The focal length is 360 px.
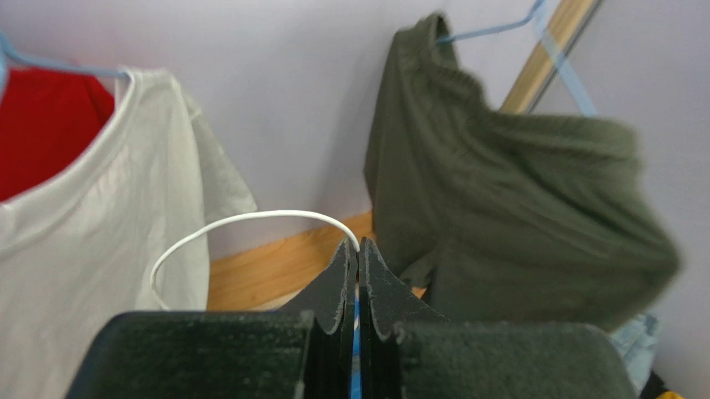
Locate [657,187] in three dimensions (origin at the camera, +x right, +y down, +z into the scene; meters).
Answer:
(0.494, -0.019, 0.576)

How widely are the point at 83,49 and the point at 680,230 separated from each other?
826mm

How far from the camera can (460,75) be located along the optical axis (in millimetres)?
359

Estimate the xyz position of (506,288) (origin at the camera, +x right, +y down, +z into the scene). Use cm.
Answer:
(16.3, 9.6, 38.5)

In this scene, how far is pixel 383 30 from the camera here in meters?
0.471

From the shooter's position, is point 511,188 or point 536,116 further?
point 511,188

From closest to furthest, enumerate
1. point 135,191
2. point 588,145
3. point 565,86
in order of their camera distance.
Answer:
point 588,145, point 135,191, point 565,86

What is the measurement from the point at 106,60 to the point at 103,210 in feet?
0.638

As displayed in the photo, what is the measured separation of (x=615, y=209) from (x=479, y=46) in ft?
1.319

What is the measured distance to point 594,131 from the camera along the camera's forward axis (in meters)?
0.265

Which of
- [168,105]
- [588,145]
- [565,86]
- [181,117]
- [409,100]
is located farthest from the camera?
[565,86]

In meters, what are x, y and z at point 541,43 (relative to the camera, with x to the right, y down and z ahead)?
(0.201, -0.168, 0.382)

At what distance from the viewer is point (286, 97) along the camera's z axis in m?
0.477

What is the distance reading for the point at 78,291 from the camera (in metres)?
0.219

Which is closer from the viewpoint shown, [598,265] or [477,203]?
[598,265]

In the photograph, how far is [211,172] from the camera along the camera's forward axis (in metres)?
0.492

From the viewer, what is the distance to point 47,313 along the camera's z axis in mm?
190

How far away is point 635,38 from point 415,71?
39.9cm

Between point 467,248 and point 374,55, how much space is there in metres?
0.285

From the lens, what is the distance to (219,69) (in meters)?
0.408

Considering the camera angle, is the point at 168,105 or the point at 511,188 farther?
the point at 168,105

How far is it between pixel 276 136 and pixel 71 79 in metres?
0.241

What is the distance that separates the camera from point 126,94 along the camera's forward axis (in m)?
0.265
